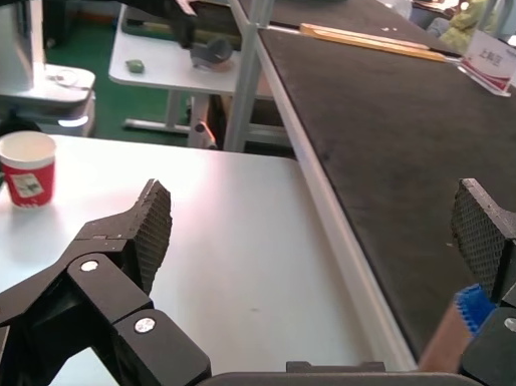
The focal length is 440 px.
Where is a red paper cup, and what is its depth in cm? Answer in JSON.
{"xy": [26, 167], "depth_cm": 61.6}
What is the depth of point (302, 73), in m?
0.833
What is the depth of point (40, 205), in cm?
66.6
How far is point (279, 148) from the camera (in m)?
1.268
